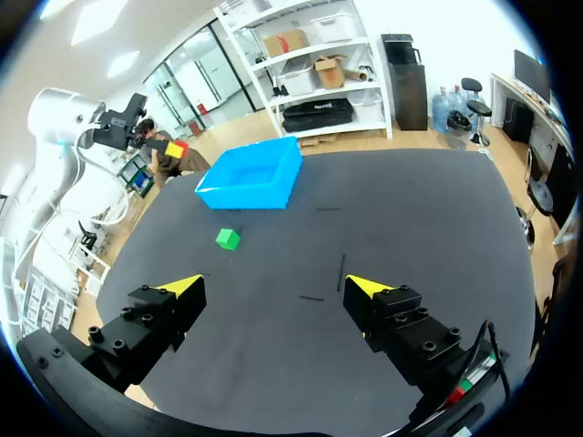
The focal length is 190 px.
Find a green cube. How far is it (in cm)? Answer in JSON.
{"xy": [228, 238], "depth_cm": 35.4}
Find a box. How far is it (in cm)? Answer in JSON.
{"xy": [251, 174], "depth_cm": 51.8}
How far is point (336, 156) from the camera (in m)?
0.440
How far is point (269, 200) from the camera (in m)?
0.380
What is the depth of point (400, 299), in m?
0.065
